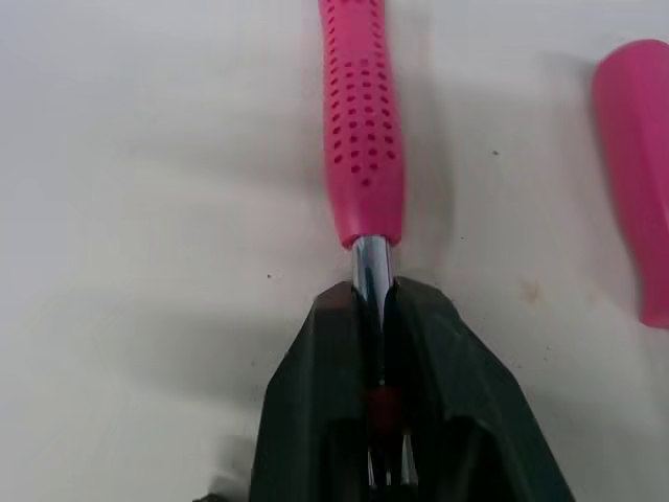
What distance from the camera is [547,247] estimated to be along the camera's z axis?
4.13 inches

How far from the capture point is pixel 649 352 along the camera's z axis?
9.6 cm

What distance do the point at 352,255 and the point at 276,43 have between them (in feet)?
0.266

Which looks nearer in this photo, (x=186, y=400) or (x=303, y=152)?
(x=186, y=400)

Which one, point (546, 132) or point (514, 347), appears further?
point (546, 132)

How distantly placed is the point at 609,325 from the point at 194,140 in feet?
0.388

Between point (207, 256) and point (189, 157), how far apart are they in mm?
31

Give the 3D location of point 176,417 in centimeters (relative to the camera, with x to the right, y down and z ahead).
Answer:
(-3.6, 3.6, 9.0)

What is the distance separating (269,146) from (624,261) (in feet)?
0.324

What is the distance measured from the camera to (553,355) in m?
0.095

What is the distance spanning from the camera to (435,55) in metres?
0.130

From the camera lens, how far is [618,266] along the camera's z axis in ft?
0.338

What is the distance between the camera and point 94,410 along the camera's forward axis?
90 mm

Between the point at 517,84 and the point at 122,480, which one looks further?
the point at 517,84

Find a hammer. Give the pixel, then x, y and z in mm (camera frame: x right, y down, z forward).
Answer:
(361, 126), at (6, -31, 101)

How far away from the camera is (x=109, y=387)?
92mm

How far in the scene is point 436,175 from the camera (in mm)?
113

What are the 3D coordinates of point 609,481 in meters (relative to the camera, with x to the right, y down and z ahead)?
(0.056, 0.047, 0.083)
